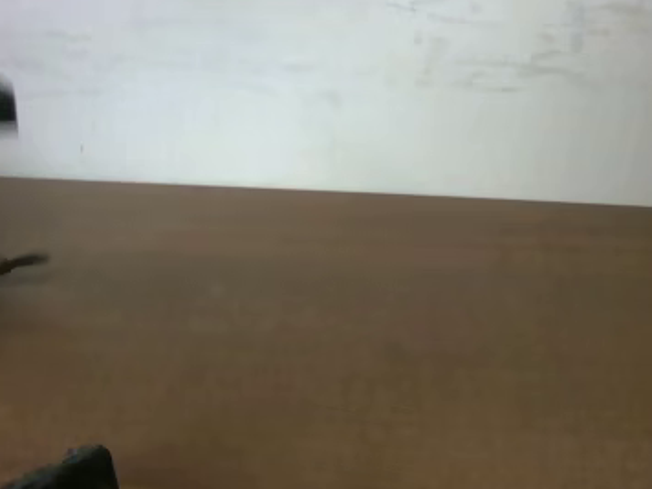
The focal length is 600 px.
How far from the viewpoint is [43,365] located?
395 millimetres

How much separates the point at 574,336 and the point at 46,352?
1.159 ft

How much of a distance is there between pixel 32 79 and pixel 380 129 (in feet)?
1.142

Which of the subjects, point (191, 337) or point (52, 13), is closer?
point (191, 337)

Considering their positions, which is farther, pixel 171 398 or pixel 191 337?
pixel 191 337

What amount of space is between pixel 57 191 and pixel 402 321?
412 mm

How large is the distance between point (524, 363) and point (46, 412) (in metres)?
0.288

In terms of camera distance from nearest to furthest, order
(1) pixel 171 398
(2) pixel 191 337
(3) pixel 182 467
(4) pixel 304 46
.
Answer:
1. (3) pixel 182 467
2. (1) pixel 171 398
3. (2) pixel 191 337
4. (4) pixel 304 46

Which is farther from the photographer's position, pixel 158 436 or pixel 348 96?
pixel 348 96

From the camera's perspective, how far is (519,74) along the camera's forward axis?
552 mm

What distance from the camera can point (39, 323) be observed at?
43.7 cm

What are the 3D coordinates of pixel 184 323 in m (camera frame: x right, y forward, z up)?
(-0.097, 0.432, -0.056)

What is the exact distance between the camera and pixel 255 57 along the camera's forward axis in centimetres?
58.8

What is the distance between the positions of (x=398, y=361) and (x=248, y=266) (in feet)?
0.557

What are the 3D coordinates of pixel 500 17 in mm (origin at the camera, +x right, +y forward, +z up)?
(161, 533, 208)

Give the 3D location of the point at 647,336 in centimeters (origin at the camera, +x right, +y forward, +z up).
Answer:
(22.8, 39.3, -6.5)

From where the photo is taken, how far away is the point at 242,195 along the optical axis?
0.632 metres

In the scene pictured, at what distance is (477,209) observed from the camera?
23.14 inches

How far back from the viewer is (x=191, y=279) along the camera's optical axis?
1.586 ft

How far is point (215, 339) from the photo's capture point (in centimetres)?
41.2

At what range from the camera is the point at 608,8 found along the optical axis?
0.512 metres

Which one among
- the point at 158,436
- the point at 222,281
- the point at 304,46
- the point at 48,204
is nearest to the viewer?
the point at 158,436

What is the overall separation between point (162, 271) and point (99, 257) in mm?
63
